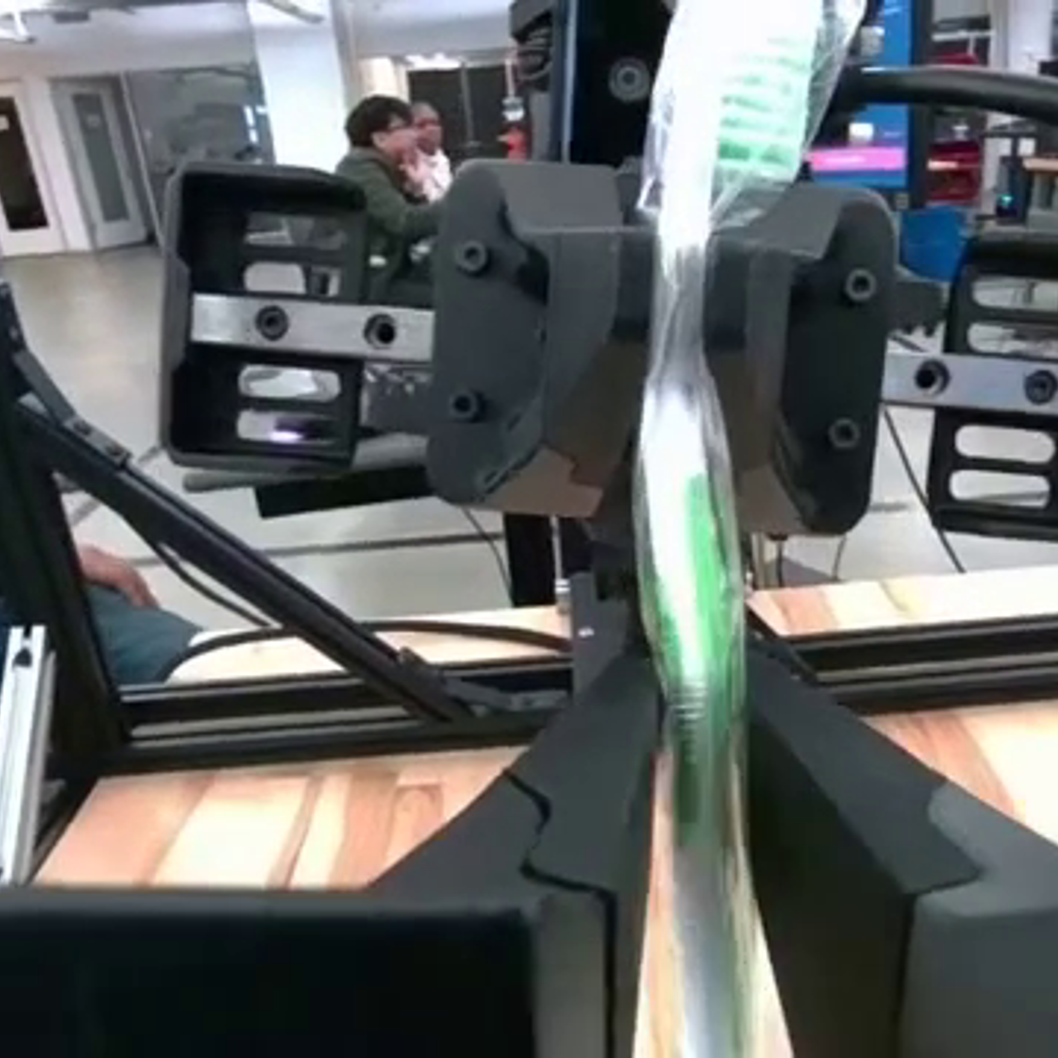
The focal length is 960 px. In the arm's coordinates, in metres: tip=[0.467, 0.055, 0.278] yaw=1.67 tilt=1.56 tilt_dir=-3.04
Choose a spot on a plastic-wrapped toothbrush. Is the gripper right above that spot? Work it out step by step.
Plastic-wrapped toothbrush: at (756, 48)
Going straight down, the gripper lands at: (694, 693)
Offset right in the image: about 0.012 m
Offset up in the image: about 0.025 m
Image right, in the arm's axes = (cos(yaw), sin(yaw)) = (cos(1.67), sin(1.67)) = (-0.099, 0.995)
Image up, in the arm's axes = (-sin(yaw), cos(yaw)) = (-0.995, -0.099)
Move = offset right * image right + offset up * image up = 0.012 * (-0.099, 0.995) + 0.025 * (-0.995, -0.099) = (-0.026, 0.009) m
Goal = tip + move = (0.467, 0.055) + (-0.026, 0.009) = (0.441, 0.064) m
Length of the move = sqrt((-0.026)^2 + 0.009^2) = 0.028 m
Lined up (within 0.02 m)? 0.028 >= 0.02, so no
